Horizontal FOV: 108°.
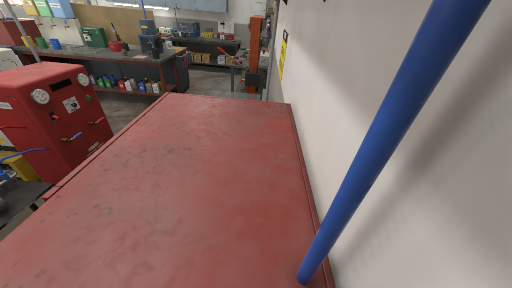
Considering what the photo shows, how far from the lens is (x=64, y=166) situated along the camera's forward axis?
4.976 ft

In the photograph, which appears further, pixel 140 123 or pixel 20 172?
pixel 20 172

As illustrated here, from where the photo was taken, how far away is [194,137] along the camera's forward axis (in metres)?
0.579

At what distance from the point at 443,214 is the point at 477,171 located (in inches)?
1.58

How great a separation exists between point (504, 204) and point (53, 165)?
7.415 feet

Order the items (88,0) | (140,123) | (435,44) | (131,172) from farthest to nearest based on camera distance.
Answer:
1. (88,0)
2. (140,123)
3. (131,172)
4. (435,44)

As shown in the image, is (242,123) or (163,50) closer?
(242,123)

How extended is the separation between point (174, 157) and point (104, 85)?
4.102 m

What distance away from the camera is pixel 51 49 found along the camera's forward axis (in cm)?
313.8

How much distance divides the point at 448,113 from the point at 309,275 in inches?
9.90

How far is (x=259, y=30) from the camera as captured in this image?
207.7 cm

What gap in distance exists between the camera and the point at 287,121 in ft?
2.325

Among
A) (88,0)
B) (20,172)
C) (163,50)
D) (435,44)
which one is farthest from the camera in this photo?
(88,0)

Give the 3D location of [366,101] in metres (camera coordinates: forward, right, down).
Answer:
(0.258, 0.151, -0.058)

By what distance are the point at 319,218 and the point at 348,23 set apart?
1.223 feet

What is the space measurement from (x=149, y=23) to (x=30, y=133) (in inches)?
104.49

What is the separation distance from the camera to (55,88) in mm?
1360

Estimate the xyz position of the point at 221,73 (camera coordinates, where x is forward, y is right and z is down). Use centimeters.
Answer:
(567.0, -103.2, -211.0)

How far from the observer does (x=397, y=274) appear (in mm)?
180

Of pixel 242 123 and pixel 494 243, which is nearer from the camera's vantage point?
pixel 494 243

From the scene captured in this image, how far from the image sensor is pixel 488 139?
120mm

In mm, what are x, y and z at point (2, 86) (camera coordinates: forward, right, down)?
(1142, -1528, -347)

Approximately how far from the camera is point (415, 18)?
18.7cm
